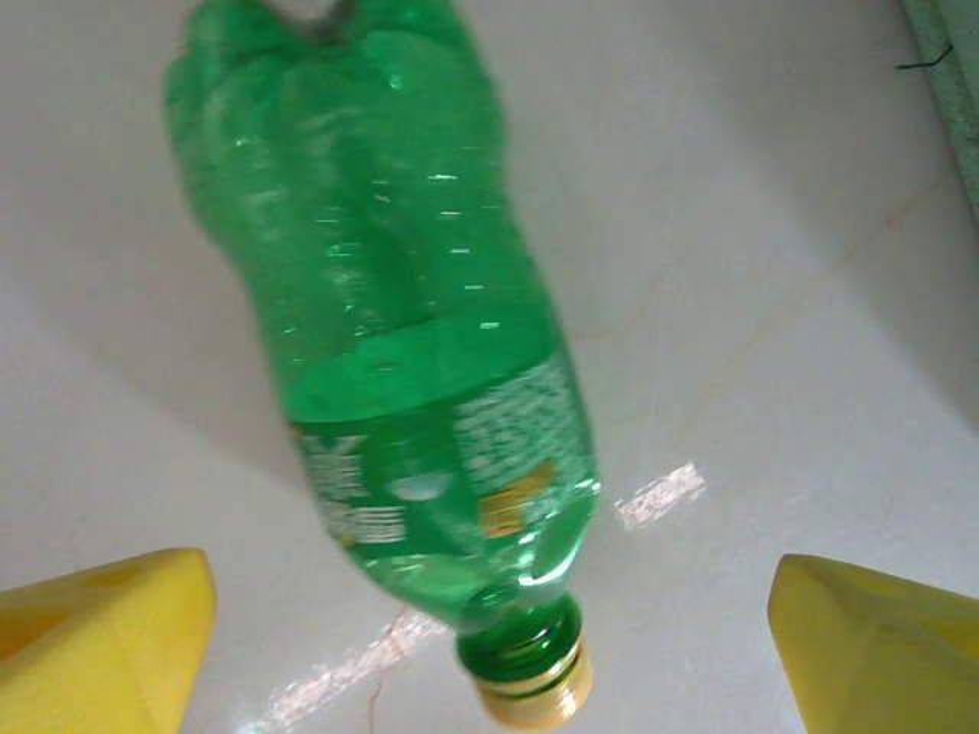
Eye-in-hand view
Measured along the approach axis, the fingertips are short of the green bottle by 4.6 centimetres.
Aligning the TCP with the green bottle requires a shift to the left.
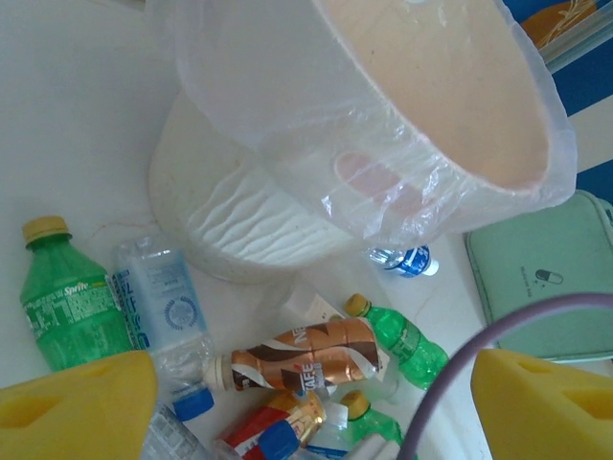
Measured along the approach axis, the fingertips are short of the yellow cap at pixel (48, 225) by 19.9 centimetres.
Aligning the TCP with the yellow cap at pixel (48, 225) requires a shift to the left.
